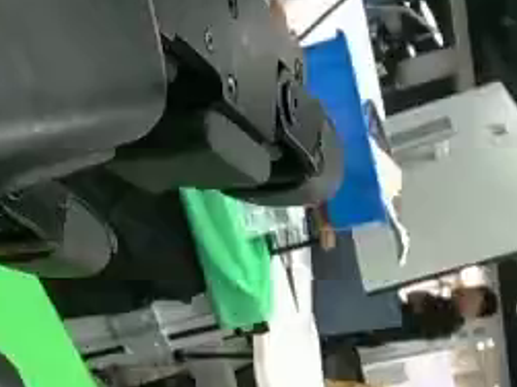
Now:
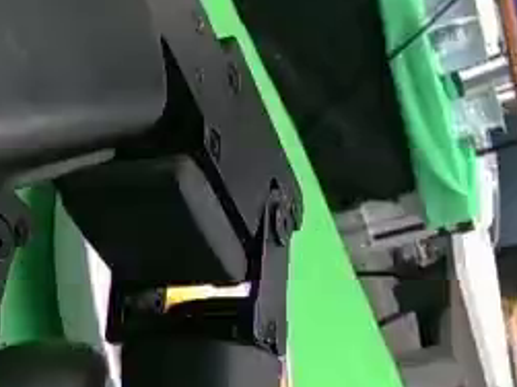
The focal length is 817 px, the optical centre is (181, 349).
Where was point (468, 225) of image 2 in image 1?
[262, 326]
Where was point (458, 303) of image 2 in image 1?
out of view
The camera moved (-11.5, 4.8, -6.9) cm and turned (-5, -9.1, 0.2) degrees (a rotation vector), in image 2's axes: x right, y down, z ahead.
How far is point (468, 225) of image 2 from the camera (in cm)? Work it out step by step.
In image 1: (262, 326)
Lens distortion: small
Without the rotation = (262, 326) rotated by (5, 9.1, -0.2) degrees = (397, 252)
Shift in x = 397 - 468 = -71 px
Pixels from centre = 397 - 181 = 216 px
Depth = (focal length * move right - pixels from centre * move ahead) / shift = (817 * (-11.5) - 216 * (-6.9)) / (-71) = (-9395.5 - (-1490.4)) / (-71) = -7905.1 / (-71) = 111.3 cm
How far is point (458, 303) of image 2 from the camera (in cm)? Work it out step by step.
In image 1: out of view, so can't triangulate
Depth by eye ≈ 129.5 cm
